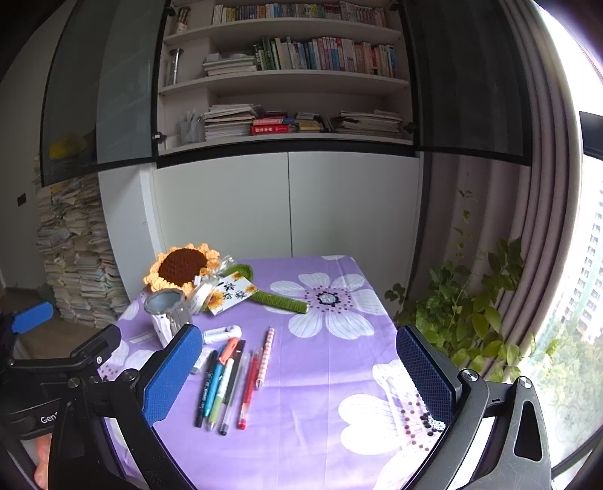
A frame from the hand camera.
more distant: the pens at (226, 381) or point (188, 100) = point (188, 100)
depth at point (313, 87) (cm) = 82.9
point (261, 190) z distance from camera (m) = 0.796
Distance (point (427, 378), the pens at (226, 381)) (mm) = 300
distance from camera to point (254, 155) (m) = 0.742
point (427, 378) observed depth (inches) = 2.8
